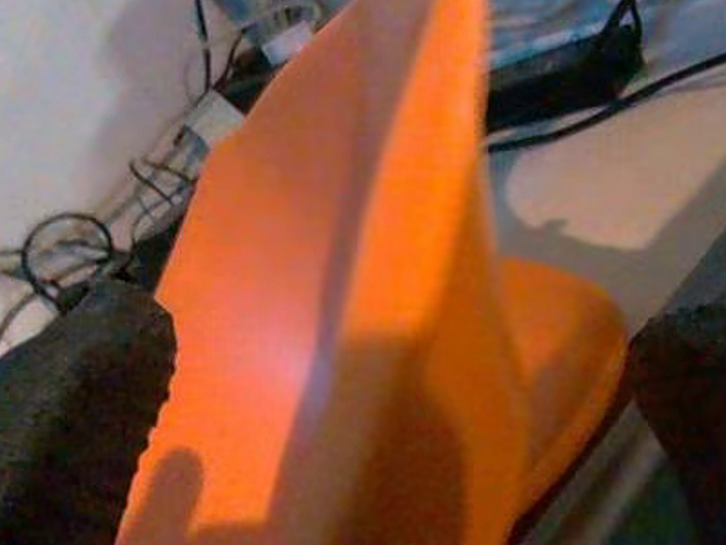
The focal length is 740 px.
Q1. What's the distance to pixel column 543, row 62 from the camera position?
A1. Estimated at 0.497 m.

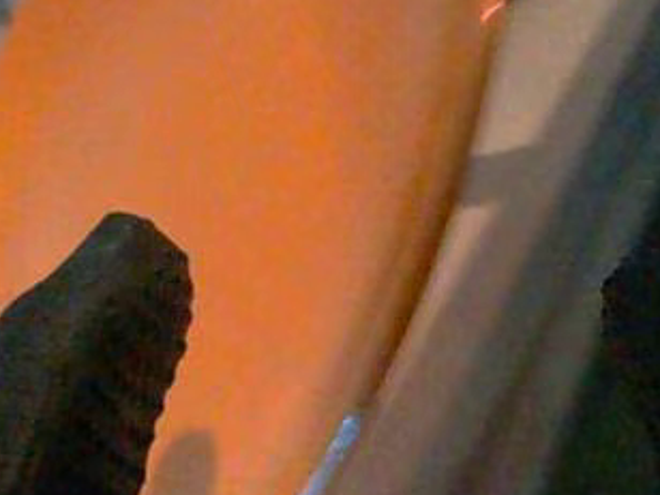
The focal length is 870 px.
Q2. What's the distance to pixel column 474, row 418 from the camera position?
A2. Estimated at 0.215 m.

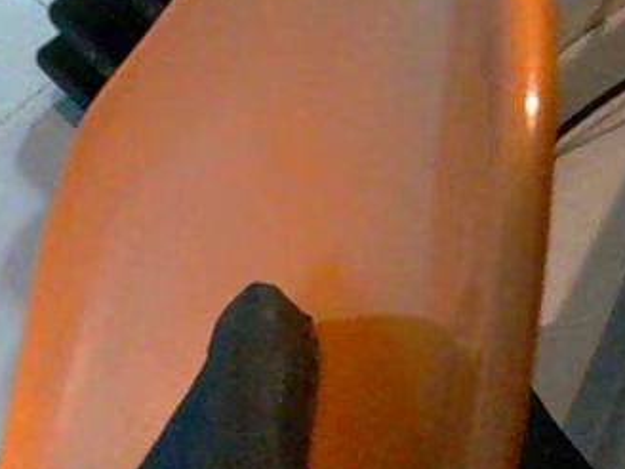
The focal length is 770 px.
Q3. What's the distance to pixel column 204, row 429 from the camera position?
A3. Estimated at 0.069 m.

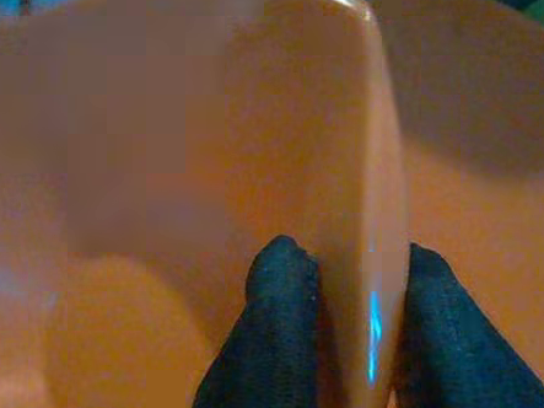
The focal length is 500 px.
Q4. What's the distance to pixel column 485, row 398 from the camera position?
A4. Estimated at 0.057 m.

